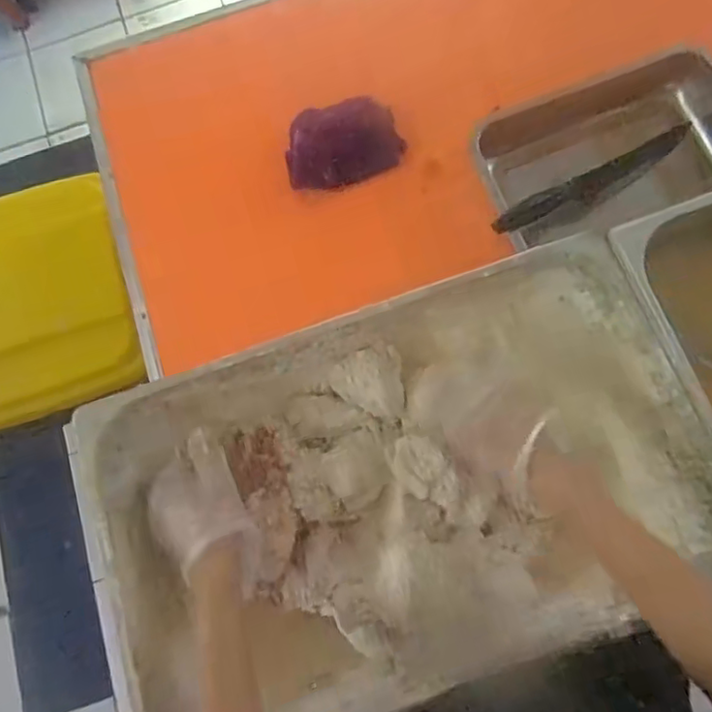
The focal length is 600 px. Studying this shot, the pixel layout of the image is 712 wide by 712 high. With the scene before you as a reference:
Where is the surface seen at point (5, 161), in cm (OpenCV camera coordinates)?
(-109.6, -61.0, 182.2)

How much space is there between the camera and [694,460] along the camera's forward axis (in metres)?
0.544

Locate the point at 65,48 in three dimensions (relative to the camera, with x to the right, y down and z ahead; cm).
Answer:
(-94.9, -100.2, 186.0)

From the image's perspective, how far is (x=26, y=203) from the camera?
3.856ft

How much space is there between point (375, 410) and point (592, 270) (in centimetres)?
25.3

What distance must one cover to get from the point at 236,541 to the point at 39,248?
0.933m

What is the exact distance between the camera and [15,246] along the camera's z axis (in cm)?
116.5

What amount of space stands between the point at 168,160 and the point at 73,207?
49.1 cm

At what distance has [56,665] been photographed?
5.214 feet

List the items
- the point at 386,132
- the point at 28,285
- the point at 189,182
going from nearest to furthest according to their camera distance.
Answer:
the point at 386,132, the point at 189,182, the point at 28,285

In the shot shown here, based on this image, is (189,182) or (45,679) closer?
(189,182)

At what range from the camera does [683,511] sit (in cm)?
57.6

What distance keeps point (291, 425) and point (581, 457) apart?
29.7 cm

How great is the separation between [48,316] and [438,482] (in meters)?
0.963

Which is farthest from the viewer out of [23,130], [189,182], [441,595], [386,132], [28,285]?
[23,130]

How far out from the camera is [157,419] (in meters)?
0.600

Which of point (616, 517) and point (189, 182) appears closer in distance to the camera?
point (616, 517)

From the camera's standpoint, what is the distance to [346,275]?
2.652ft

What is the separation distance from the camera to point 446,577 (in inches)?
21.43

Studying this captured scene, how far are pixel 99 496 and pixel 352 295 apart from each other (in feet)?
1.320

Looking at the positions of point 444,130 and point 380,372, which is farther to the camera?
point 444,130

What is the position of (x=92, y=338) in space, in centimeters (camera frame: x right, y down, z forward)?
(-56.1, -4.1, 128.7)

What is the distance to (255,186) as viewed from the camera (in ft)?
3.048
